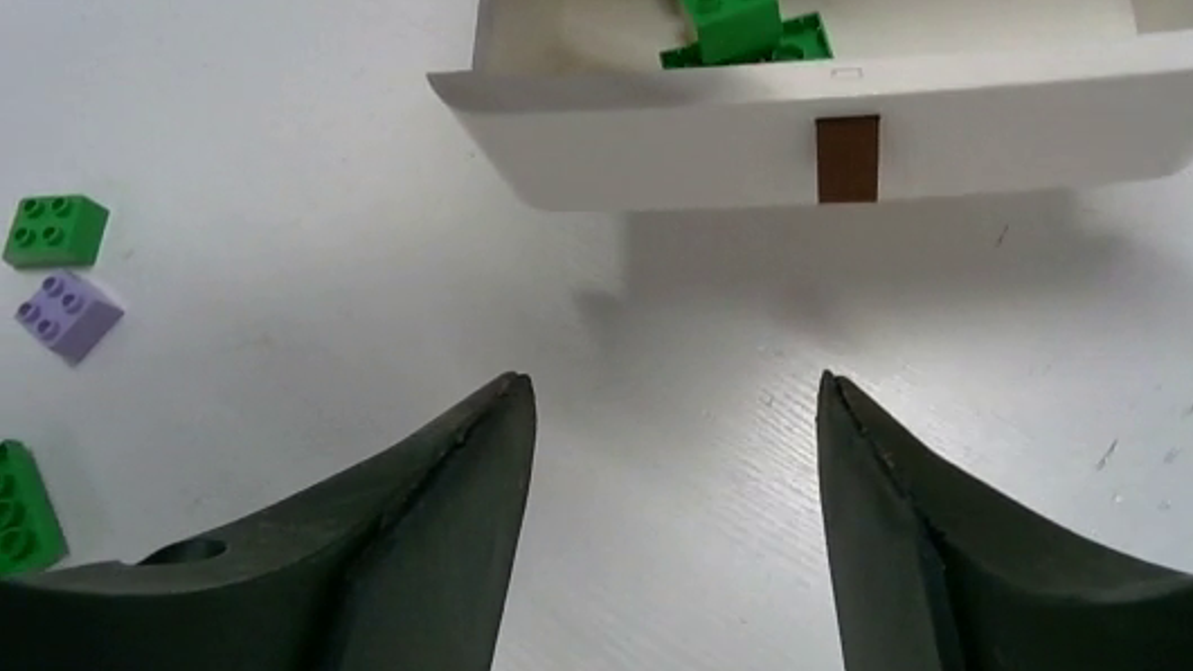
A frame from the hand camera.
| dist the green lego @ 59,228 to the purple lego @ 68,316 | 5.0 cm |
